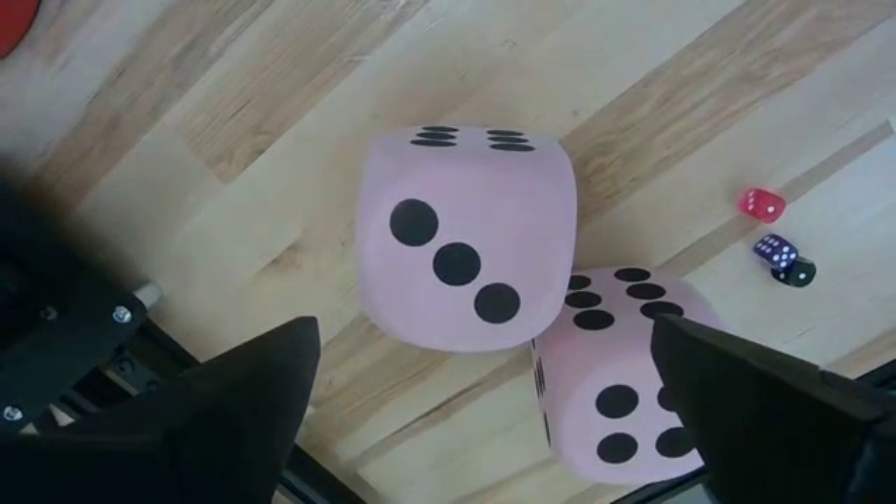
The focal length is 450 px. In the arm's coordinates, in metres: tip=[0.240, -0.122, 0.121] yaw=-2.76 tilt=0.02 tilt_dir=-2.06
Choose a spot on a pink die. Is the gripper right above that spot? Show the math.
Pink die: at (465, 223)
Where the gripper would land: (477, 259)
Offset right in the image ≈ -0.005 m
Offset up in the image ≈ 0.013 m
Image right, in the arm's axes = (cos(yaw), sin(yaw)) = (cos(-2.76), sin(-2.76)) = (-0.928, -0.372)
Image up, in the arm's axes = (-sin(yaw), cos(yaw)) = (0.372, -0.928)
Move = offset right × image right + offset up × image up = -0.005 × (-0.928, -0.372) + 0.013 × (0.372, -0.928) = (0.009, -0.010) m
Goal = tip + move = (0.240, -0.122) + (0.009, -0.010) = (0.249, -0.132) m
Distance to move = √(0.009² + (-0.010)²) = 0.013 m
Lined up (within 0.02 m)? 0.013 < 0.02, so yes
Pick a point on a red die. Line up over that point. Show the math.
Red die: at (763, 205)
Where the gripper would land: (477, 259)
Offset right in the image ≈ 0.147 m
Offset up in the image ≈ 0.003 m
Image right, in the arm's axes = (cos(yaw), sin(yaw)) = (cos(-2.76), sin(-2.76)) = (-0.928, -0.372)
Image up, in the arm's axes = (-sin(yaw), cos(yaw)) = (0.372, -0.928)
Move = offset right × image right + offset up × image up = 0.147 × (-0.928, -0.372) + 0.003 × (0.372, -0.928) = (-0.135, -0.057) m
Goal = tip + move = (0.240, -0.122) + (-0.135, -0.057) = (0.105, -0.179) m
Distance to move = √((-0.135)² + (-0.057)²) = 0.147 m
Lined up to begin with (within 0.02 m)? 0.147 ≥ 0.02, so no
